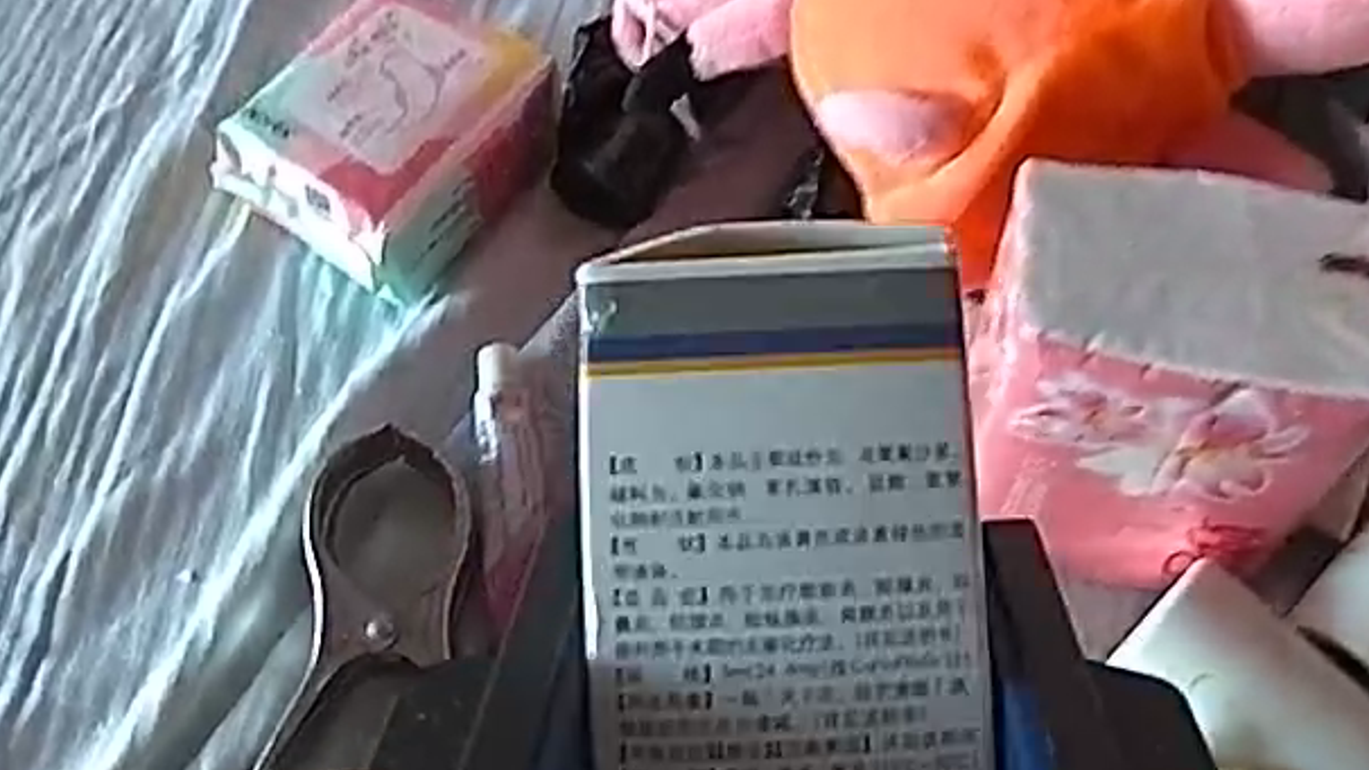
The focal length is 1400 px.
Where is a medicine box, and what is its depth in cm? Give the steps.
Location: (785, 640)
Edge pixels: (584, 648), (990, 627)
Span in the image = √((990 - 584)² + (648 - 627)²) = 407 px
Real span ≈ 3.0 cm
Distance = focal length × real span / span in the image = 1400 × 3.0 / 407 = 10.3 cm
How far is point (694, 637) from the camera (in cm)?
10.0
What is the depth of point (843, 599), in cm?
10.0
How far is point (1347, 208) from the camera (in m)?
0.299
